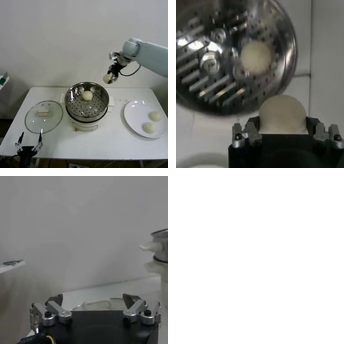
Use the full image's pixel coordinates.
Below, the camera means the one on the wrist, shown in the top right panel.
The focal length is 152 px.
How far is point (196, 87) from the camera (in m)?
0.332
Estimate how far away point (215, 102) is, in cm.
33.8
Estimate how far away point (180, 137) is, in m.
0.437
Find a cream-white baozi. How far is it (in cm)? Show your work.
Pixel: (281, 114)
Endpoints: (259, 114), (306, 114)
Apparent span = 306 − 259 = 47 px
Actual span ≈ 7.1 cm
Distance from the camera = focal length × actual span / apparent span = 152 × 7.1 / 47 = 23.0 cm
